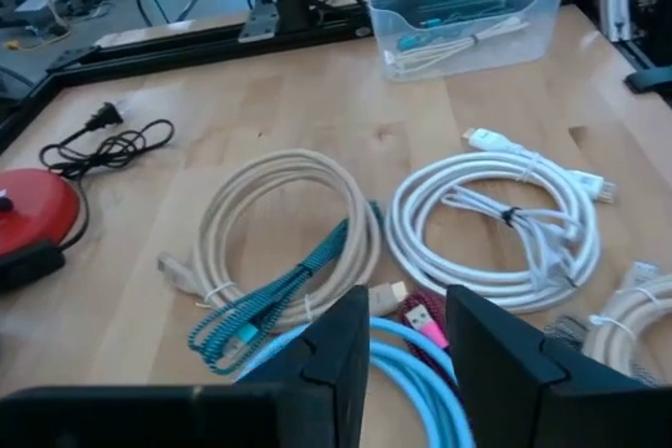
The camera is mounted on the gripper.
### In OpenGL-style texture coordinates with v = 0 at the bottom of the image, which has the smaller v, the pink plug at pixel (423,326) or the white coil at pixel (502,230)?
The pink plug

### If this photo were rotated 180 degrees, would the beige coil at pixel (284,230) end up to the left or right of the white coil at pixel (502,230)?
Right

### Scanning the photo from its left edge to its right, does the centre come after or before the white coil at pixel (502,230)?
Before

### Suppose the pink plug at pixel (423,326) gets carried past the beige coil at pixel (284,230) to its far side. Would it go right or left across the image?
Left

